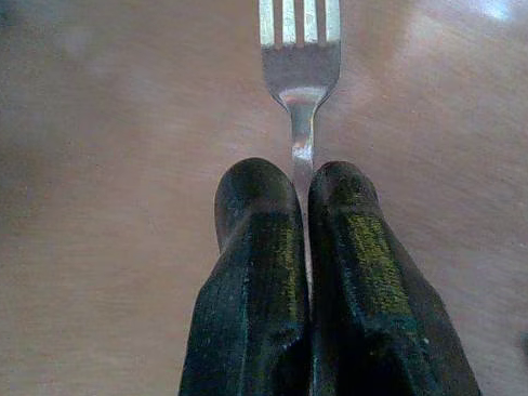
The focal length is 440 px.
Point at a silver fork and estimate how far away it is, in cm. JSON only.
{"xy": [302, 71], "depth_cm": 13.2}
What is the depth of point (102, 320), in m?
0.124
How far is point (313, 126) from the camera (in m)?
0.134
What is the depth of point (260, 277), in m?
0.062
